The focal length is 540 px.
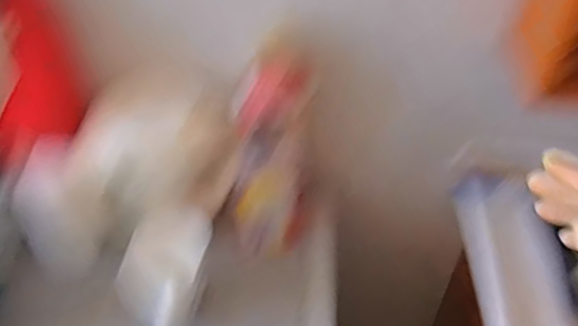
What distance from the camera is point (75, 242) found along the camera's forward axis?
67.3 cm

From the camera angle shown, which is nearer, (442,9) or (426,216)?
(442,9)

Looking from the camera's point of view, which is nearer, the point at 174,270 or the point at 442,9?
the point at 174,270

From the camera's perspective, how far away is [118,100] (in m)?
0.604

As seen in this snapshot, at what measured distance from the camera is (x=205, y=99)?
643mm

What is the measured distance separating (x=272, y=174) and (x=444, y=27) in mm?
320

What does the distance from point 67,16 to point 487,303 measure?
0.554m

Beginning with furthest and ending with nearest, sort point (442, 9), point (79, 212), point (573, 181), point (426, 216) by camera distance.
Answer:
1. point (426, 216)
2. point (442, 9)
3. point (79, 212)
4. point (573, 181)

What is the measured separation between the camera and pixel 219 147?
2.140ft

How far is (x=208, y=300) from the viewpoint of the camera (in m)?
0.642

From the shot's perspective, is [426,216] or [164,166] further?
[426,216]

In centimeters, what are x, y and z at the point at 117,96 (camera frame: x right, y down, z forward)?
(-19.4, -7.6, 61.6)

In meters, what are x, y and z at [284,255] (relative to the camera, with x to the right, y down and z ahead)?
(-0.005, 0.116, 0.681)

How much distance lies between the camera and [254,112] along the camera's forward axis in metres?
0.615

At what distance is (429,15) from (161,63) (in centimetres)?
36.2

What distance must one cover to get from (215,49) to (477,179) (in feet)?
1.189

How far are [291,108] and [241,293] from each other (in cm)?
23.5

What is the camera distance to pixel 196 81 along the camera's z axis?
0.647 meters

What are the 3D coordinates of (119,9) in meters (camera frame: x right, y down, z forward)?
(-0.189, -0.172, 0.608)

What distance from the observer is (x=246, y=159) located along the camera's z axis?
0.626 metres

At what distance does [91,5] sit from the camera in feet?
1.963

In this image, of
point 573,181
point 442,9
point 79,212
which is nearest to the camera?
point 573,181

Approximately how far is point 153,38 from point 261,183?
0.683ft
